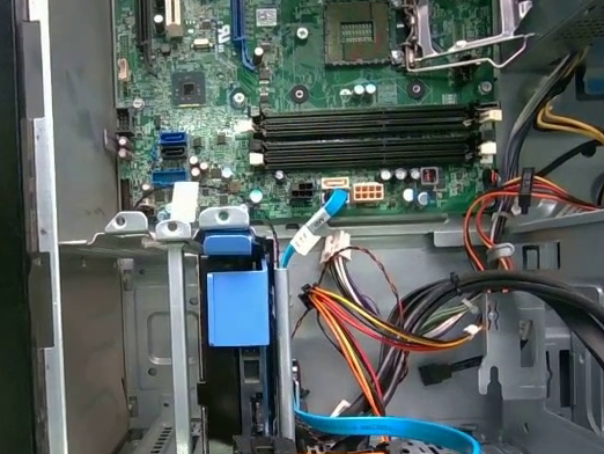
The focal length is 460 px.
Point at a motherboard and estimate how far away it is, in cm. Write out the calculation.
Pixel: (274, 101)
Edges: (117, 108), (491, 108)
Size in the image = 491 - 117 = 374 px
Physical size: about 23.4 cm
Depth = focal length * physical size / size in the image = 460 * 23.4 / 374 = 28.8 cm
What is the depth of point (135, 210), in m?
0.299
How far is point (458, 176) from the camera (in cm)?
29.4
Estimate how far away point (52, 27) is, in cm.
21.9
